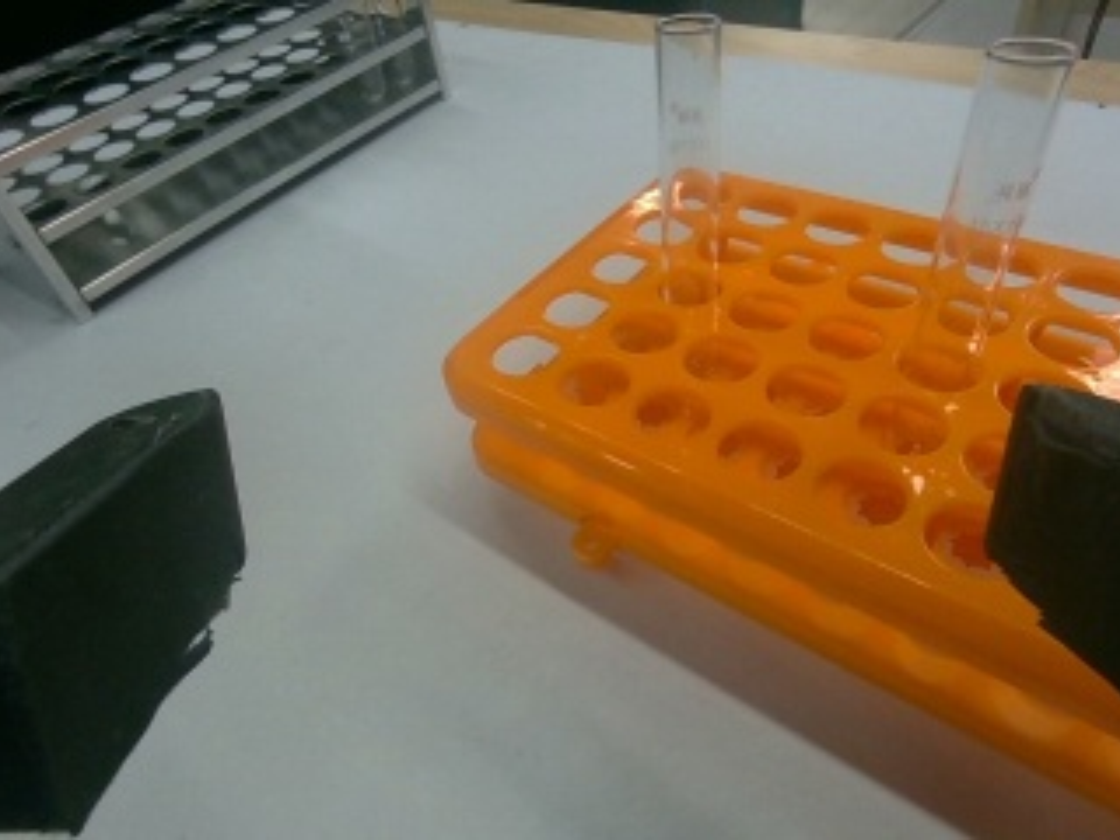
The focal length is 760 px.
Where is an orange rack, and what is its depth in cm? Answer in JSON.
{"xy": [712, 421], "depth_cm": 17.2}
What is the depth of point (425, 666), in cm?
19.4
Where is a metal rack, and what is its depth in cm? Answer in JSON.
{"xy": [82, 162], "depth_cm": 32.1}
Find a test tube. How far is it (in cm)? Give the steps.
Pixel: (1027, 64)
Edge pixels: (951, 202), (1018, 221)
Size in pixels = sqrt((1018 - 951)**2 + (221 - 202)**2) = 70 px
Actual size ~ 1.3 cm
Depth = focal length * actual size / size in pixels = 760 * 1.3 / 70 = 14.1 cm
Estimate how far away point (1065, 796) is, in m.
0.15
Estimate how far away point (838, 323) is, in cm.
19.2
